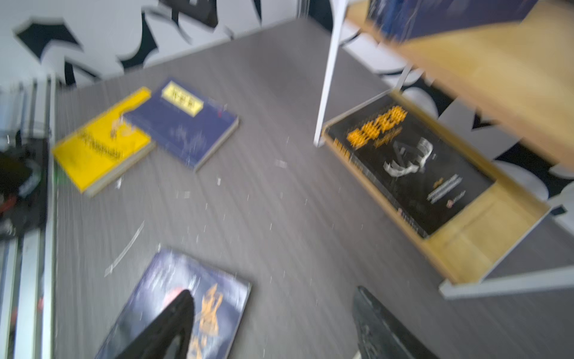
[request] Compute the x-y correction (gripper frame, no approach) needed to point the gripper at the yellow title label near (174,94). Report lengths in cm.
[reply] Left by 20.5 cm; up by 5.1 cm.
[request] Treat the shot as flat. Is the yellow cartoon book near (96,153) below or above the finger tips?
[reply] Above.
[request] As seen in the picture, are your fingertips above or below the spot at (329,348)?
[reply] Above.
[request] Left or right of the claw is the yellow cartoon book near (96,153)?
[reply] Left.
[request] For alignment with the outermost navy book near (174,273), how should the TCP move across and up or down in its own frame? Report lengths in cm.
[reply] Left by 13.3 cm; down by 14.0 cm.
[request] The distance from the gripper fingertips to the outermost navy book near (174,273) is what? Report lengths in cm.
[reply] 23.4 cm.
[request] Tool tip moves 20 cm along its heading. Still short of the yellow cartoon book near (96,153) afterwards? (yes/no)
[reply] Yes.
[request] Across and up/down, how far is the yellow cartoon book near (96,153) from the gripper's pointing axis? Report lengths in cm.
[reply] Left by 32.8 cm; down by 3.8 cm.
